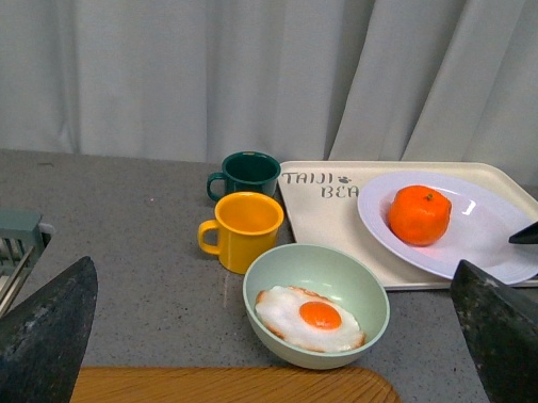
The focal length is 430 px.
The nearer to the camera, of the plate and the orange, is the orange.
